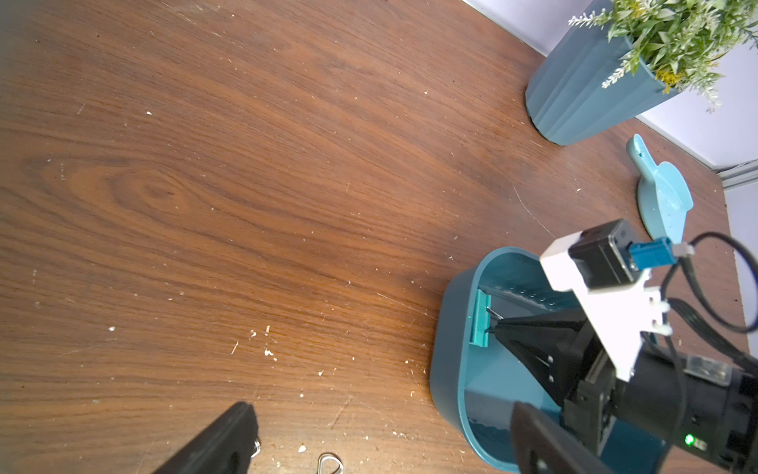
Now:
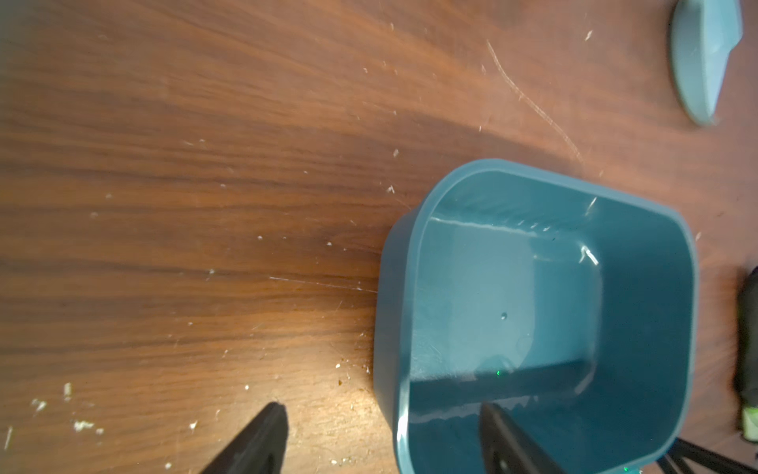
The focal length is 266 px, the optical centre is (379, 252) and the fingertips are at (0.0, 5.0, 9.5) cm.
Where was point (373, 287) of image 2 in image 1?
[435, 315]
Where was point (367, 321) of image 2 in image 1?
[428, 337]
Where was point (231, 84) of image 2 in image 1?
[377, 189]
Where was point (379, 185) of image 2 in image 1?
[444, 254]
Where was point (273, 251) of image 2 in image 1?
[382, 279]
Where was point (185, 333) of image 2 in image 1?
[329, 314]
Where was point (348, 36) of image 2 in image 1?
[437, 174]
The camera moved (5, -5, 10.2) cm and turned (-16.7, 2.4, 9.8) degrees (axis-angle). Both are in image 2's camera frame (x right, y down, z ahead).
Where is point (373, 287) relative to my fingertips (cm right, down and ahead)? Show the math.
Match in image 1: (435, 315)
Lens distortion: small, but non-square pixels can throw off triangulation
Estimated depth ≈ 17.5 cm
Right of the camera ≈ -0.4 cm
Down from the camera ≈ 2.1 cm
From the fingertips = (right, down, depth) - fingertips = (-0.4, 2.1, 17.5) - (0.0, 5.0, 9.5) = (-0.4, -2.9, 8.0) cm
If I closed now, would that point be between the fingertips? no
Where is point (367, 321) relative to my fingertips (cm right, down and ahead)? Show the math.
Match in image 1: (428, 337)
Lens distortion: small
Without the rotation = (428, 337) rotated by (16.7, -2.4, -9.8) degrees = (421, 249)
Shift in y = 249 - 321 = -72 px
Pixels from centre = 249 - 252 = -3 px
Depth = (focal length × move down - pixels from centre × move ahead) / shift = (266 × (-5) - (-3) × 10.2) / (-72) = (-1330 - (-30.6)) / (-72) = -1299.4 / (-72) = 18.0 cm
Right of the camera ≈ -0.8 cm
Down from the camera ≈ 4.4 cm
From the fingertips = (right, down, depth) - fingertips = (-0.8, 4.4, 18.0) - (0.0, 5.0, 9.5) = (-0.8, -0.6, 8.5) cm
If I closed now, would that point be between the fingertips? no
